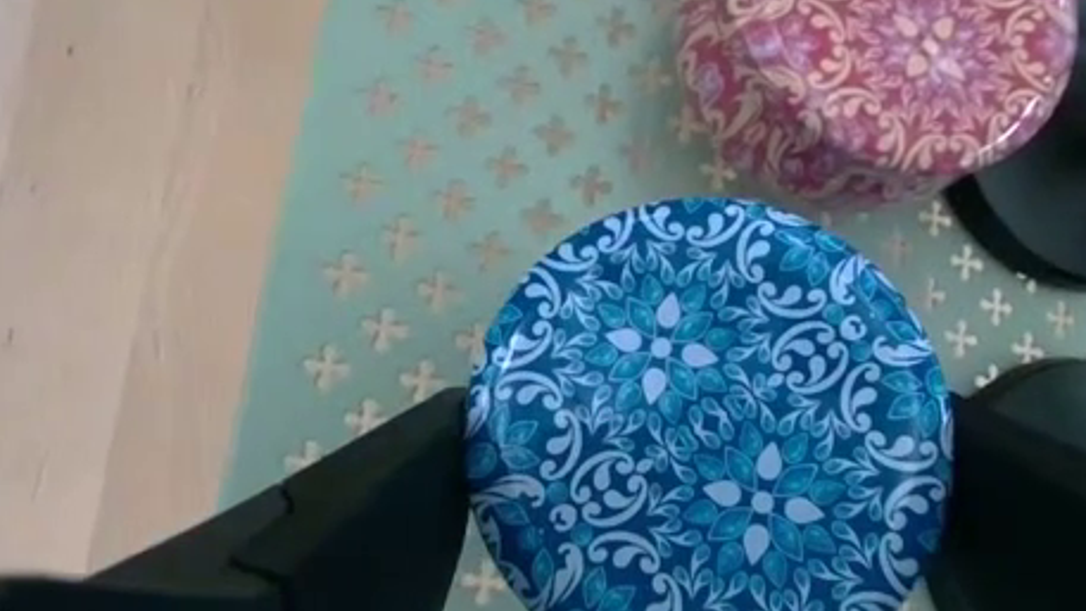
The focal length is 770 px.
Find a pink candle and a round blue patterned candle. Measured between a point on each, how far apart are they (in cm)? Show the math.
Pink candle: pixel (875, 24), depth: about 11.4 cm
Round blue patterned candle: pixel (706, 452), depth: about 9.3 cm
Offset in the image plane: about 6.5 cm
Depth offset = 11.4 - 9.3 = 2.1 cm
Distance = sqrt(offset in the image plane^2 + depth offset^2) = sqrt(6.5^2 + 2.1^2) = 6.8 cm
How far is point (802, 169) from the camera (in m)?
0.125
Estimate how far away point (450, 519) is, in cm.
9.4
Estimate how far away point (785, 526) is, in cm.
9.0
